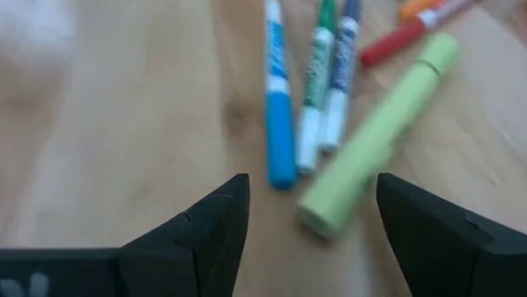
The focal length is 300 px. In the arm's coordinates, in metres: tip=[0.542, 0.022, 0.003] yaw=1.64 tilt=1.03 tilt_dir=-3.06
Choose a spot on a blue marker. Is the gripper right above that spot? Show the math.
Blue marker: at (276, 103)
Going straight down, the gripper lands at: (313, 182)
Offset right in the picture ~ -0.014 m
Offset up in the picture ~ 0.044 m
Picture right, in the arm's axes = (cos(yaw), sin(yaw)) = (cos(1.64), sin(1.64)) = (-0.069, 0.998)
Picture up, in the arm's axes = (-sin(yaw), cos(yaw)) = (-0.998, -0.069)
Move = offset right * picture right + offset up * picture up = -0.014 * (-0.069, 0.998) + 0.044 * (-0.998, -0.069) = (-0.043, -0.017) m
Target = tip + move = (0.542, 0.022) + (-0.043, -0.017) = (0.499, 0.005) m
Length of the move = sqrt((-0.043)**2 + (-0.017)**2) = 0.046 m
Lined up (within 0.02 m)? 0.046 >= 0.02, so no
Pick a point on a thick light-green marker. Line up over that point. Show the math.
Thick light-green marker: at (376, 130)
Going straight down, the gripper lands at: (313, 182)
Offset right in the picture ~ 0.027 m
Offset up in the picture ~ 0.023 m
Picture right, in the arm's axes = (cos(yaw), sin(yaw)) = (cos(1.64), sin(1.64)) = (-0.069, 0.998)
Picture up, in the arm's axes = (-sin(yaw), cos(yaw)) = (-0.998, -0.069)
Move = offset right * picture right + offset up * picture up = 0.027 * (-0.069, 0.998) + 0.023 * (-0.998, -0.069) = (-0.025, 0.025) m
Target = tip + move = (0.542, 0.022) + (-0.025, 0.025) = (0.517, 0.047) m
Length of the move = sqrt((-0.025)**2 + 0.025**2) = 0.035 m
Lined up before moving (within 0.02 m)? 0.035 >= 0.02, so no
